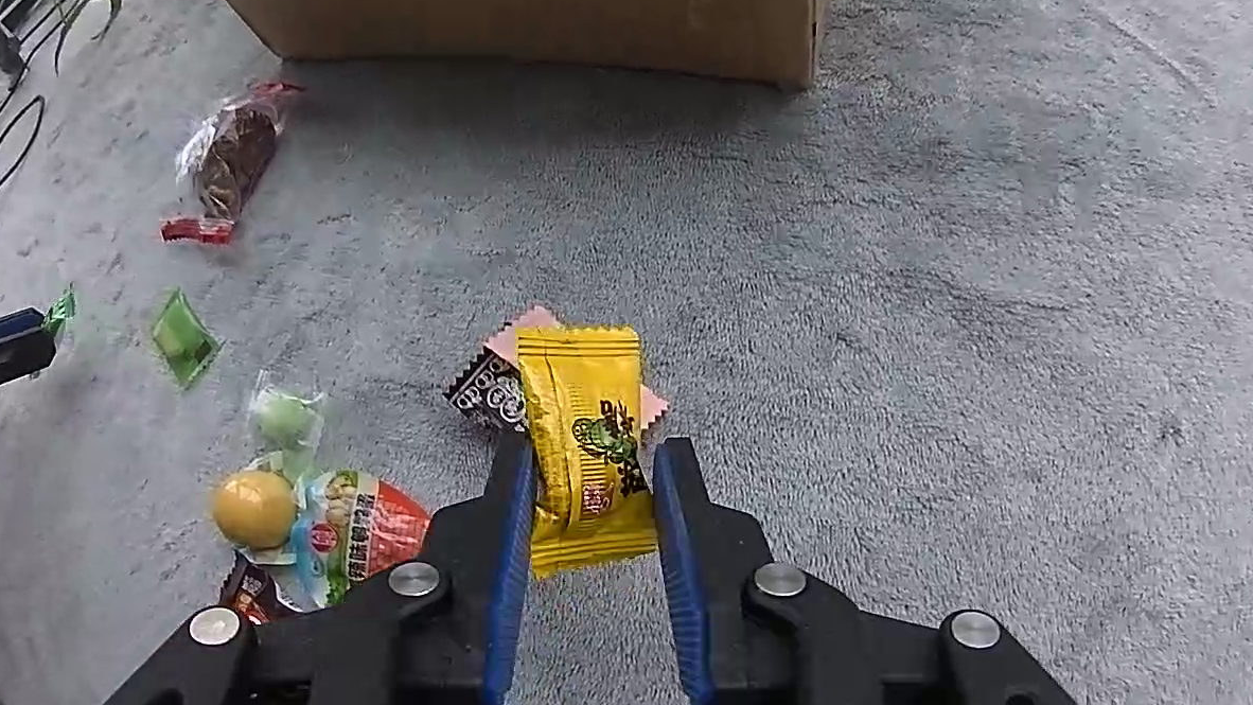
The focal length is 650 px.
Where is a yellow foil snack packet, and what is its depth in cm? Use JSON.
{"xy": [580, 377], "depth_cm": 12.3}
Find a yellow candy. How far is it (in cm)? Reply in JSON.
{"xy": [256, 501], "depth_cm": 17.8}
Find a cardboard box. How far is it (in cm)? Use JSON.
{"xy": [733, 4], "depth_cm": 17.3}
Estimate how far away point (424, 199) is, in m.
0.224
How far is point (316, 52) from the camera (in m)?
0.270
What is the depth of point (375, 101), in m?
0.253
